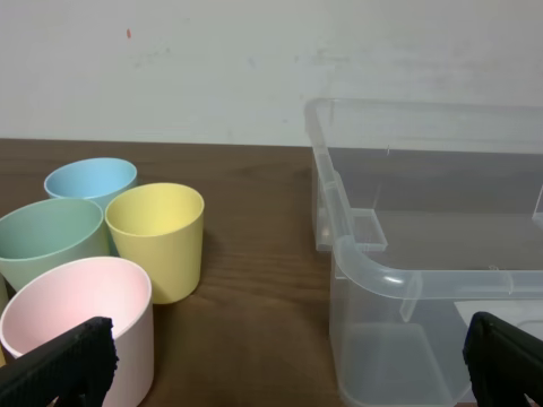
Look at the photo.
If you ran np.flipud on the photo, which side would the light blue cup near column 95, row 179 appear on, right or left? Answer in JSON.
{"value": "left"}
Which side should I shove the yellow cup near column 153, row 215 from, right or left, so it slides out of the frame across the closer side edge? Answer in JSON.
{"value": "right"}
